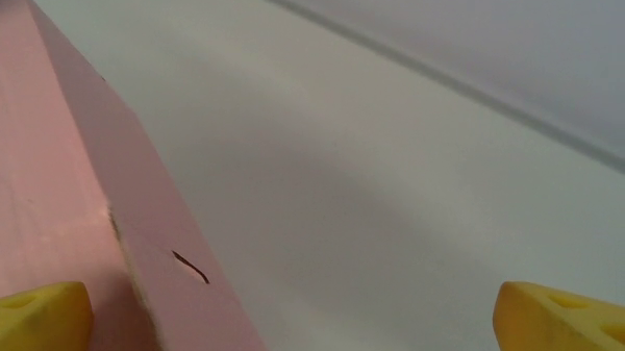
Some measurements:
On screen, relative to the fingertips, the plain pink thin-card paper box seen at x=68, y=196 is higher.
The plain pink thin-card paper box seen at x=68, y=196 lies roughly 0.072 m from the fingertips.
